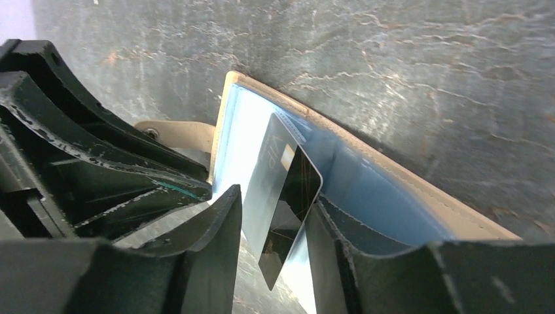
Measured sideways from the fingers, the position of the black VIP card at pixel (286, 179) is 0.6 cm to the right.
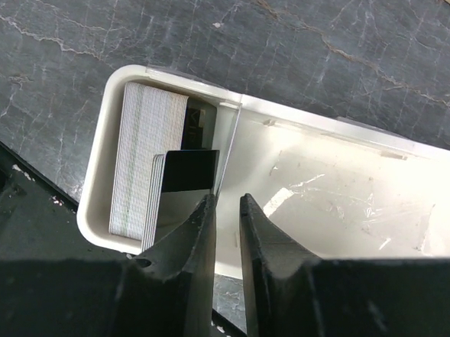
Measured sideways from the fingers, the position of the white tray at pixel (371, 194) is 10.3 cm to the right.
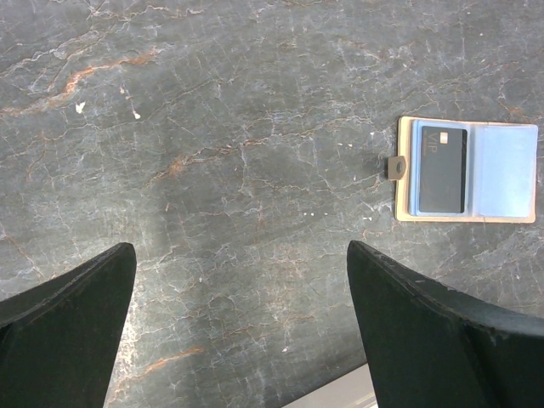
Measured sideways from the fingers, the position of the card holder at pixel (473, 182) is 23.8 cm to the right.
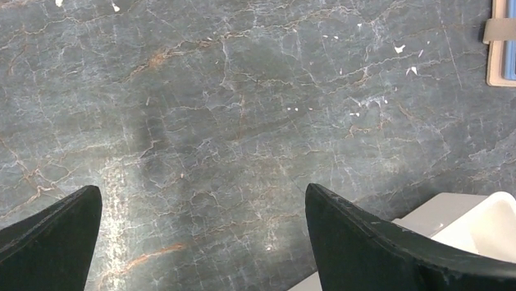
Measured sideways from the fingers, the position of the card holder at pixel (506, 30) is 27.7 cm to the right.
